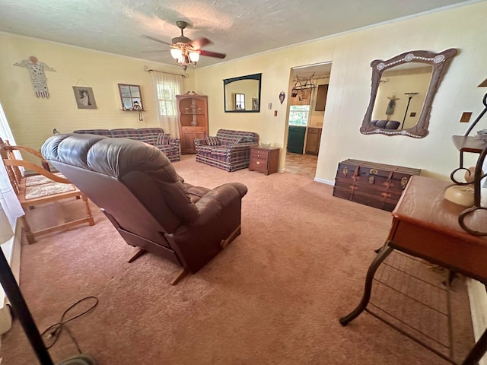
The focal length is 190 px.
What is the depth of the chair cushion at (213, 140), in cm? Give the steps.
Edges: (205, 140), (219, 141)
Actual span ≈ 37.9 cm
Span in pixels = sqrt((219 - 205)^2 + (141 - 140)^2) = 14 px
Depth = focal length * actual span / span in pixels = 190 * 37.9 / 14 = 514.4 cm
